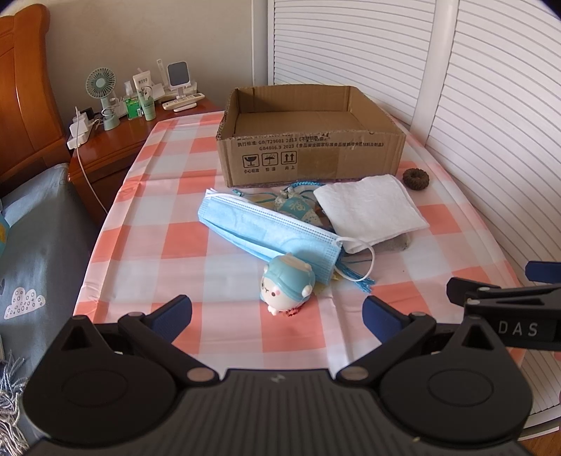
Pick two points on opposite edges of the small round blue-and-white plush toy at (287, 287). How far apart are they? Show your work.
Physical span ≈ 4.4 cm
Opposite edges: (263, 273), (308, 299)
Span in pixels = √((308 - 263)² + (299 - 273)²) = 52 px
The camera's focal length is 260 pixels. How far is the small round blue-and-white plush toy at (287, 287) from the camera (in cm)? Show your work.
Depth = focal length × physical span / span in pixels = 260 × 4.4 / 52 = 22.0 cm
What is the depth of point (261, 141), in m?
0.304
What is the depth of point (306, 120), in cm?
47.9
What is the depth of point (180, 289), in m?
0.254
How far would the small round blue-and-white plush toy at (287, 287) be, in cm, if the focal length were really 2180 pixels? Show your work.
Depth = focal length × physical span / span in pixels = 2180 × 4.4 / 52 = 184.5 cm
